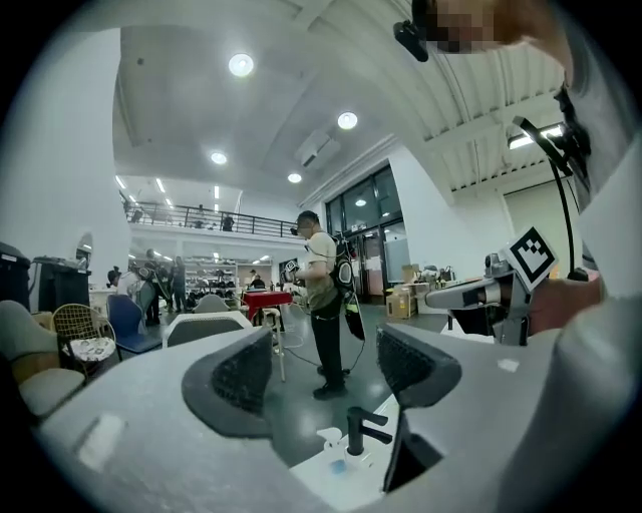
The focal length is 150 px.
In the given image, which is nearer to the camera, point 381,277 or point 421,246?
point 421,246

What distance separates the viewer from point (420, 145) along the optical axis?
1.339 m

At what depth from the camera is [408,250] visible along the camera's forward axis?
11.526 ft

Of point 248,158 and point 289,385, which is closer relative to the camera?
point 289,385

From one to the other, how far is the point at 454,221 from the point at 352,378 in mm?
3536

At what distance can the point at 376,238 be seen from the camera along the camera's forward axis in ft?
15.379

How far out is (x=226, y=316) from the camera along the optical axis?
122.8cm

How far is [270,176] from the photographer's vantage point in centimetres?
633.1

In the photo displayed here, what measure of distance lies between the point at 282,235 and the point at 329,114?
4981 mm

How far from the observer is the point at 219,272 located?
15.696 ft

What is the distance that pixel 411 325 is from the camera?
2.417 metres

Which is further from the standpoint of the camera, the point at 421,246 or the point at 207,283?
the point at 207,283

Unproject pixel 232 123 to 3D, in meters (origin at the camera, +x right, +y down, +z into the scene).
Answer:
(-2.947, -4.136, 3.546)

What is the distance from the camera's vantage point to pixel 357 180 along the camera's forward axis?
17.018 feet

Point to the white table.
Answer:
(336, 481)

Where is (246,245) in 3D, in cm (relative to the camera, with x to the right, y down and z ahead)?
(-298.6, -21.7, 545.9)

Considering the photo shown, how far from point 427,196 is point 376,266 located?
2.480 m

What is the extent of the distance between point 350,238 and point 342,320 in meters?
3.083
